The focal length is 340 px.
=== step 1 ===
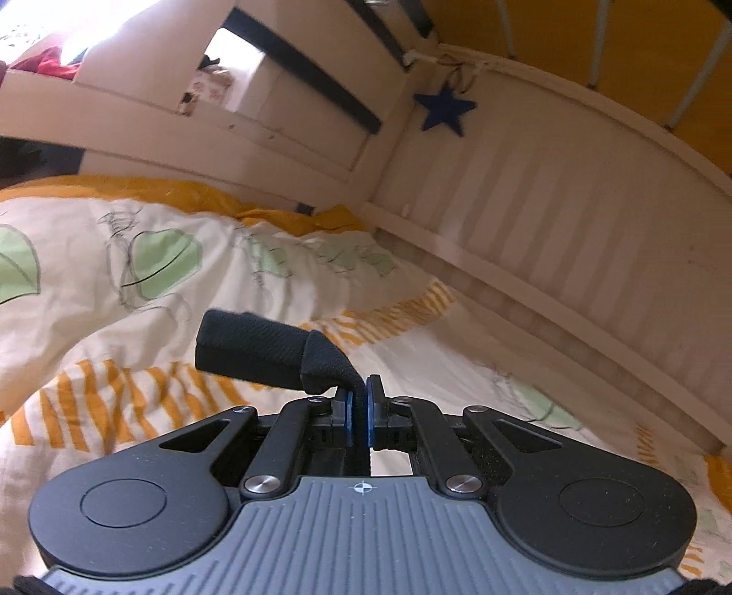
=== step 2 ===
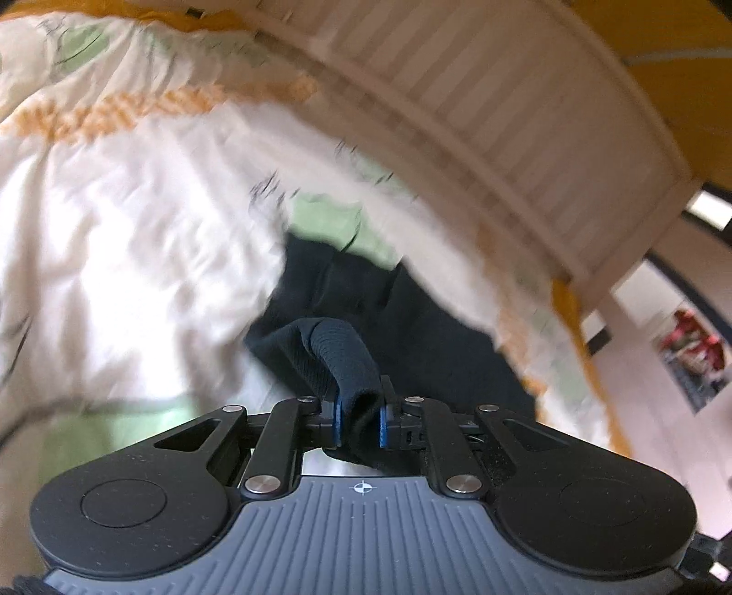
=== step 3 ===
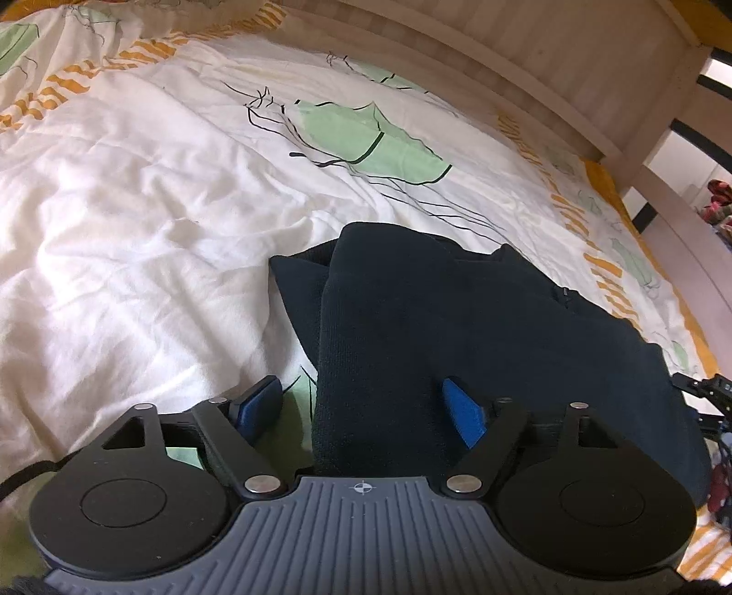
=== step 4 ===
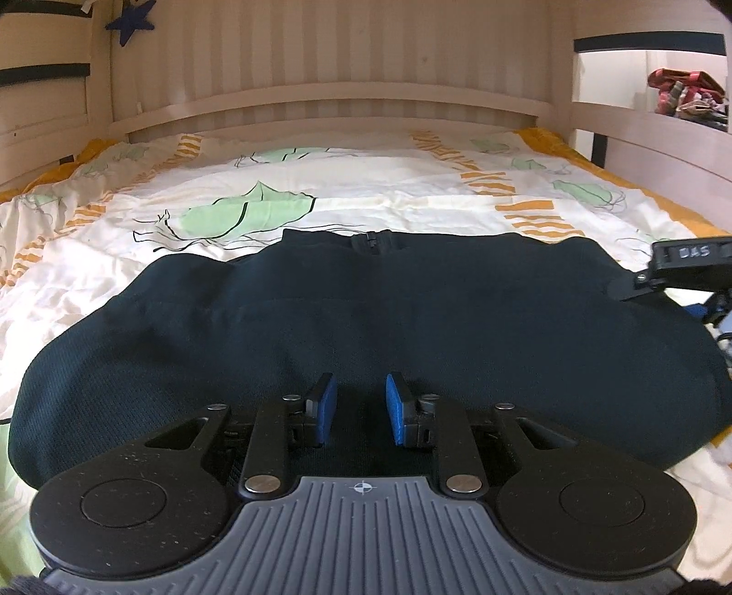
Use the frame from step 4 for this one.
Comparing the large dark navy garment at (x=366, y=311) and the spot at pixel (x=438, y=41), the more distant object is the spot at pixel (x=438, y=41).
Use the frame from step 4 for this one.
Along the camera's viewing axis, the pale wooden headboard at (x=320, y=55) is 38 inches out.
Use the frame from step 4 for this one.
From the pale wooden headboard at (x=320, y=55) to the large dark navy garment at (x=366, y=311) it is 48 inches.
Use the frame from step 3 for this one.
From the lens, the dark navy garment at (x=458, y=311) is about 7 inches away.
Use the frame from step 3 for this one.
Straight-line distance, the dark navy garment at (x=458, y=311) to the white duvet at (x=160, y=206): 7 inches.
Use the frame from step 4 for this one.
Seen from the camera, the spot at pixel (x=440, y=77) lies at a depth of 41 inches.
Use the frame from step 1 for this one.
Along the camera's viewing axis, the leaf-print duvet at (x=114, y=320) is 12 inches out.
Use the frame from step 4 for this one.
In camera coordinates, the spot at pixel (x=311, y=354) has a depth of 6 inches.
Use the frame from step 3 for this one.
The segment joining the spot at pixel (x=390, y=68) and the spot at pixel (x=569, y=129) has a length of 30 inches.
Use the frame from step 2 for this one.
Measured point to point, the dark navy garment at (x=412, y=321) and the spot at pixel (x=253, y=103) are 26 inches apart.
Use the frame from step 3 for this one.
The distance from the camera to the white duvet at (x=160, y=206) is 7 inches.
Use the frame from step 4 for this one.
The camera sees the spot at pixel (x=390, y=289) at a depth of 8 inches.
